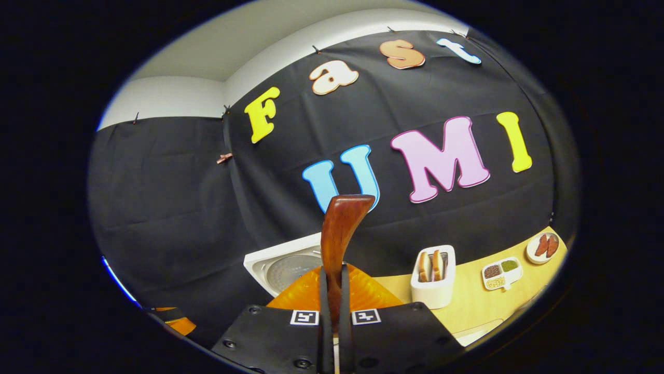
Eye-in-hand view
- How far does the cooker lid at [280, 265] lie from the point of view of this shot, in cm? Round it. Say it as you would aloud.
- thirty-five centimetres
- How far does the holder at [432, 283] lie from the point of view of this shot, in cm? Round it. Say it as you would aloud.
- thirty-one centimetres
- How far does pixel [219, 201] lie from the point of view of this shot, in cm? Round it. Say it as you would aloud.
- ninety-two centimetres
- How far does pixel [396, 243] lie from the point of view of this shot, in cm? Round it. Say it as you would aloud.
- sixty-four centimetres
- How far does pixel [388, 116] lie from the point of view of this shot, in cm? Round it. Say it as you would aloud.
- fifty-eight centimetres
- How far does pixel [278, 239] lie from the point of view of this shot, in cm? Round it. Say it as you would aloud.
- ninety centimetres
